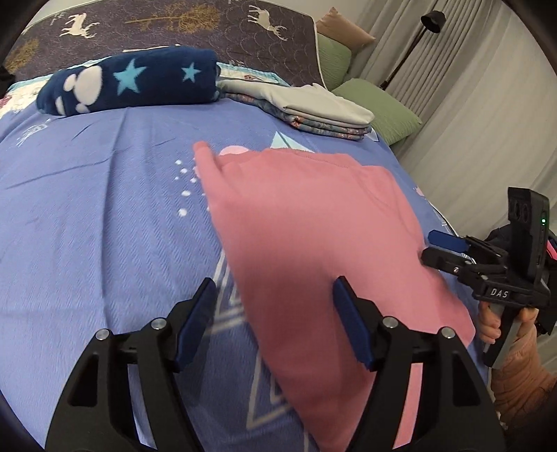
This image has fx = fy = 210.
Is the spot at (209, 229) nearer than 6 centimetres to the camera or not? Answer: Nope
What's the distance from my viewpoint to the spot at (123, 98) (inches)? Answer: 8.0 inches
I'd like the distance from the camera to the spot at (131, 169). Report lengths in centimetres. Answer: 13.9 centimetres
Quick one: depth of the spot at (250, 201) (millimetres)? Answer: 147 millimetres
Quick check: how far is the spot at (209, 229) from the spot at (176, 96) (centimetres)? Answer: 22.9 centimetres
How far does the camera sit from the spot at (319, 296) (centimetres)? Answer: 11.8 centimetres
